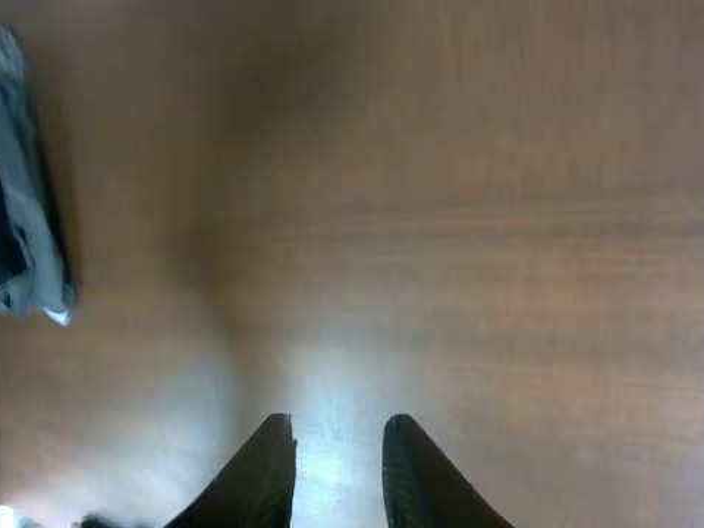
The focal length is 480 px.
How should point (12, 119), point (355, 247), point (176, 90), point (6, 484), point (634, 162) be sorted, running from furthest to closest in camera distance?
1. point (6, 484)
2. point (12, 119)
3. point (176, 90)
4. point (355, 247)
5. point (634, 162)

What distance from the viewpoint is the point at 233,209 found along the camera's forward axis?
399 mm

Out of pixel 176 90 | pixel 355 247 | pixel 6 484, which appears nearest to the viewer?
pixel 355 247

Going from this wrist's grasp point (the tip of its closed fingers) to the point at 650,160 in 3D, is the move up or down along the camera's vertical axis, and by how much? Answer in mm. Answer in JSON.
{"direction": "up", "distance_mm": 87}

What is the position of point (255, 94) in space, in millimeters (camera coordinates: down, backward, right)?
(-132, -368, -75)

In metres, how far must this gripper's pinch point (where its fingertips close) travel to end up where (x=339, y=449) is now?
0.304

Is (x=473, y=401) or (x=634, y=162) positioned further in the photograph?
(x=473, y=401)

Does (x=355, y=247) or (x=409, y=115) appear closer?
(x=409, y=115)

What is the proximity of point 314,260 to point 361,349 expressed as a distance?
76 mm

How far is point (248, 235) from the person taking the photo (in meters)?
0.395

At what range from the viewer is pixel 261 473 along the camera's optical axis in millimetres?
67

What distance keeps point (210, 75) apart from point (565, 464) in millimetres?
384

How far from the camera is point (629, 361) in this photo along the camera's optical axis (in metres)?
0.261

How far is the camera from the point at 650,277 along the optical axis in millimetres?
250

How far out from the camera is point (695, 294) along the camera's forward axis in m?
0.241

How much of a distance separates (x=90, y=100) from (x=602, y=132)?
0.478 metres

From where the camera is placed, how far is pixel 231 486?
0.063 m

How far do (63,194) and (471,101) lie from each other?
18.83 inches

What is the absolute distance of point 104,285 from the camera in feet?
1.712

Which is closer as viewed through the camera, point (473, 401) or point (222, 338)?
point (473, 401)

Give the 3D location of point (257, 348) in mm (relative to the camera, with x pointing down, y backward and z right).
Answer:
(73, -408, -82)

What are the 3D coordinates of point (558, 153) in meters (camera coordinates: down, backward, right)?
(-0.061, -0.264, 0.113)

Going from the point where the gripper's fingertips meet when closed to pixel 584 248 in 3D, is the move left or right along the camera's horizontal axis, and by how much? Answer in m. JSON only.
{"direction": "right", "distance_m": 0.131}

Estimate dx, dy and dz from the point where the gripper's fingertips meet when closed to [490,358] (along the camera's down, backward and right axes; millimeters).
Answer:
(25, -206, 90)

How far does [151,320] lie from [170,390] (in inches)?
2.97

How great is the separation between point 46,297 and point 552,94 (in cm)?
55.5

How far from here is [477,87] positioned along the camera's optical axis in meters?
0.281
